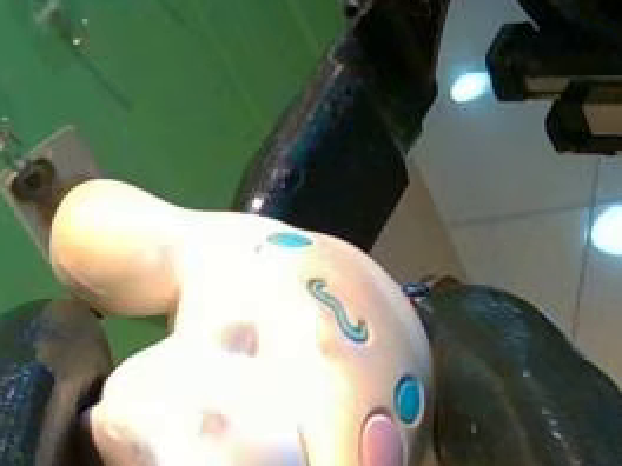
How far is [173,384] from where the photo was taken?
0.085 m

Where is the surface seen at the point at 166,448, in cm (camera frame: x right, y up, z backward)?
(-1.2, -1.8, -8.1)

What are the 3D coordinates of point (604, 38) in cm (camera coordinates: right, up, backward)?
(4.6, 3.1, -16.2)

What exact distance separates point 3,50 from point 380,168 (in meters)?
0.397

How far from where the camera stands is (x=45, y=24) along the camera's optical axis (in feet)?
1.816

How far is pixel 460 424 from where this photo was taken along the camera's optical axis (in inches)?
3.35

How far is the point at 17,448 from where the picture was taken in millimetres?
68

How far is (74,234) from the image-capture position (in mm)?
99

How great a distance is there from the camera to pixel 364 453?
85 millimetres

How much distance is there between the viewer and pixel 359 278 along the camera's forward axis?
3.69 inches

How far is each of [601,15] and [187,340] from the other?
0.100 metres

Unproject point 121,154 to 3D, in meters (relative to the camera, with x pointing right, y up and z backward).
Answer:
(-0.121, 0.050, -0.603)

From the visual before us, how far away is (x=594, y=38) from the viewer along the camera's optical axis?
0.164m

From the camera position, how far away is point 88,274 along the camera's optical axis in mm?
98
